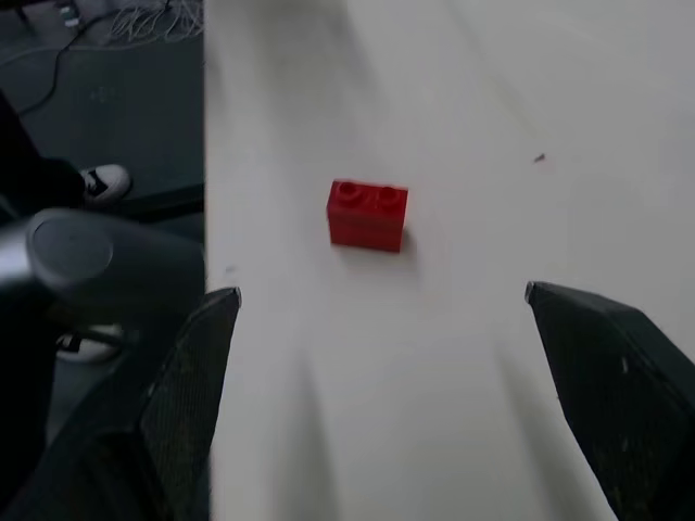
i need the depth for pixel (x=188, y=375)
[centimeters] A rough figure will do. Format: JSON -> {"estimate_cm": 7}
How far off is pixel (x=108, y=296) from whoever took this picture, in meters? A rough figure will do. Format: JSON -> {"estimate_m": 0.35}
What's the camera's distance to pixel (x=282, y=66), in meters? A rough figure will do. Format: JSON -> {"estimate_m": 0.26}
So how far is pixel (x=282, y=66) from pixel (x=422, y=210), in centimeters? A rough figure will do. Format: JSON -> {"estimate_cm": 13}
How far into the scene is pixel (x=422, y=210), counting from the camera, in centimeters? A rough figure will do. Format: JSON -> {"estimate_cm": 21}
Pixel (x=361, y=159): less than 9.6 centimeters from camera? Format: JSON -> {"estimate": false}
